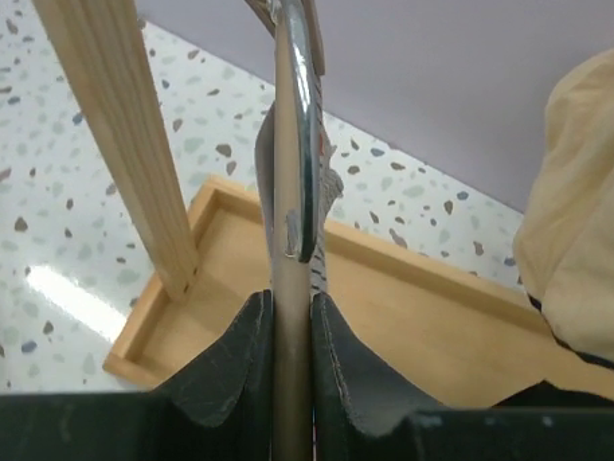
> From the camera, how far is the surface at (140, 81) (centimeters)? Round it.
About 30 centimeters from the camera.
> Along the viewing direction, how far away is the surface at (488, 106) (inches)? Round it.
It's 22 inches away.
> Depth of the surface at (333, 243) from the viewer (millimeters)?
I'd say 604 millimeters.
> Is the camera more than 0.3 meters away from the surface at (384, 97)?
yes
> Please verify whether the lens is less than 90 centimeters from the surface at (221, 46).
yes
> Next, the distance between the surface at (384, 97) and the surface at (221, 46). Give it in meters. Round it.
Somewhere around 0.24 meters.
